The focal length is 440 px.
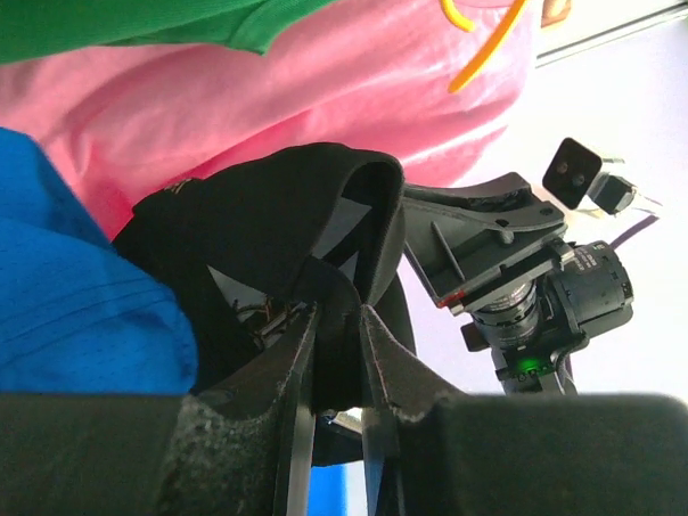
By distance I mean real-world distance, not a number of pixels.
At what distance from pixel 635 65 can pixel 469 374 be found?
678 millimetres

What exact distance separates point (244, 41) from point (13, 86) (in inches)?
7.54

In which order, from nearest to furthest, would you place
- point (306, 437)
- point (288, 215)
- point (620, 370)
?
point (306, 437) → point (288, 215) → point (620, 370)

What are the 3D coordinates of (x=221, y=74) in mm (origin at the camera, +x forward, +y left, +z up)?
(354, 98, 147)

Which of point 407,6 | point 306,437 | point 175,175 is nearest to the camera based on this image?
point 306,437

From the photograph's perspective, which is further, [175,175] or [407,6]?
[175,175]

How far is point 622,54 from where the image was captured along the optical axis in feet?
2.773

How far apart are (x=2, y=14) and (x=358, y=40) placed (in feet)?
0.753

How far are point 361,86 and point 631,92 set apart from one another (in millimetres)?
734

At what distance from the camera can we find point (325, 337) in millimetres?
133

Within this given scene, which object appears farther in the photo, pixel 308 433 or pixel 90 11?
pixel 90 11

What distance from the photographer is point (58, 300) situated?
0.141 meters

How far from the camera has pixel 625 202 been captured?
0.290m

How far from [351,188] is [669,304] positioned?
0.840 m

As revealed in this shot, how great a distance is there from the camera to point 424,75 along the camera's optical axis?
0.370 m

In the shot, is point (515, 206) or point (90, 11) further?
point (515, 206)

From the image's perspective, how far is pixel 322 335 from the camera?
5.25 inches

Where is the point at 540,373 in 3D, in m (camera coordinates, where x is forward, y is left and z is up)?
(0.361, -0.162, -0.095)

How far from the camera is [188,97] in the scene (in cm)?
36.0

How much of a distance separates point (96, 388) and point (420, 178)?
0.330 m

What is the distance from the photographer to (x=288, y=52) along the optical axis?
348 millimetres

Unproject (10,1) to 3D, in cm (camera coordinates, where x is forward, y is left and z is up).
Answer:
(24.8, 18.7, 14.4)

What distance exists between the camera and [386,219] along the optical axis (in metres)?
0.176
